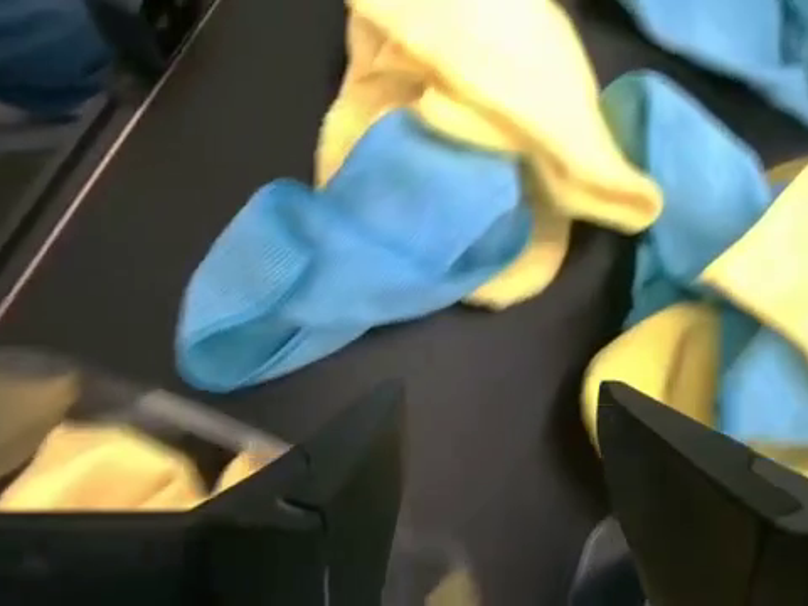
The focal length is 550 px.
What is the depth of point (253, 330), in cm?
24.4
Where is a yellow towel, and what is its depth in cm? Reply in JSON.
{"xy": [800, 271], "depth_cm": 28.9}
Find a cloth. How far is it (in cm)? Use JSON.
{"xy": [478, 61], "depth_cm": 25.0}
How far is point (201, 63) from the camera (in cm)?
28.9
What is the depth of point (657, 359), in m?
0.30
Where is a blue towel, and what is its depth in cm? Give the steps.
Pixel: (344, 260)
Opposite edges: (176, 352), (509, 157)
Apparent size = √((509 − 176)² + (352 − 157)²) = 386 px
Actual size ≈ 17.2 cm
Depth = focal length × actual size / apparent size = 550 × 17.2 / 386 = 24.5 cm
